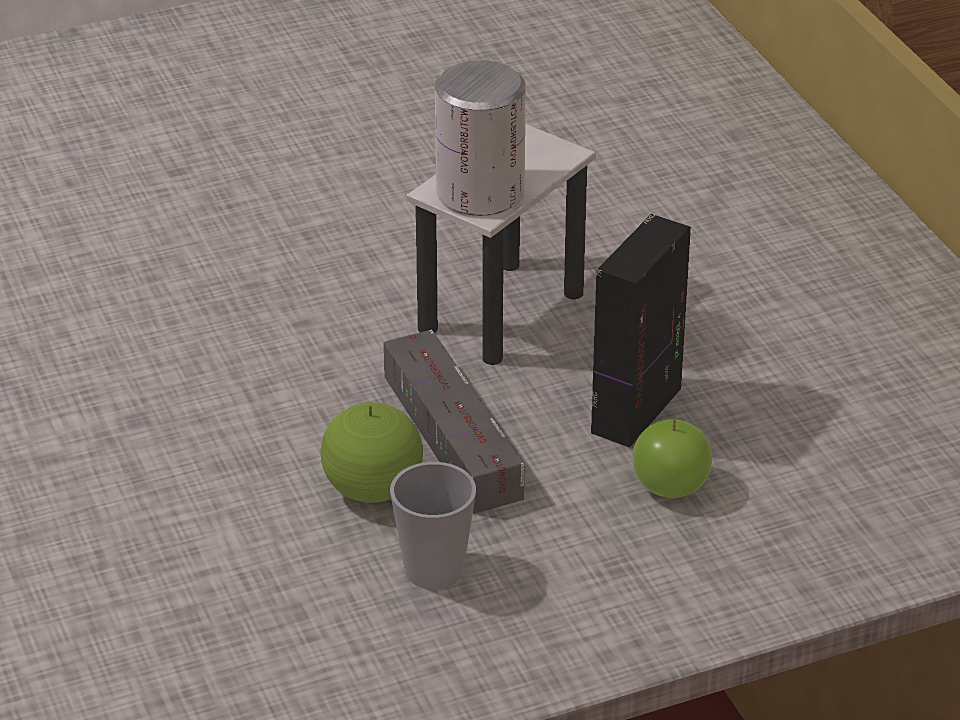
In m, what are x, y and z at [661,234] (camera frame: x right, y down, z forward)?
(0.146, -0.101, 2.094)

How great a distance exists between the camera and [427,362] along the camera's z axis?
217.2cm

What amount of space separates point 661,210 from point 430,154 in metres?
0.24

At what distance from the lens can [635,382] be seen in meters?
2.11

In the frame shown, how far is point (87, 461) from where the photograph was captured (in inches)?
83.90

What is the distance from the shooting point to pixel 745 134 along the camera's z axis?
8.279ft

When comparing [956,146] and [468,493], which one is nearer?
[468,493]

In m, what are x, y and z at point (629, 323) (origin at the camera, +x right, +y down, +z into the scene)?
(0.119, -0.029, 2.069)

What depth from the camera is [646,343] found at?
210.1 cm

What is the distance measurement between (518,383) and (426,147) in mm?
378

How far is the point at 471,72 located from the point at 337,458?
1.111 ft

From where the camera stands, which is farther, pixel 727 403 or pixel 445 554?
pixel 727 403

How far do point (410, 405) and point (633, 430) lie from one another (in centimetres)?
18.8

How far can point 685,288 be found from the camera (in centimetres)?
213.8

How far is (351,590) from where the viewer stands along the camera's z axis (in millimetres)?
2008

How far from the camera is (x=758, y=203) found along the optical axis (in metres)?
2.43

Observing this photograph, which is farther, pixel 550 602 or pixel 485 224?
pixel 485 224
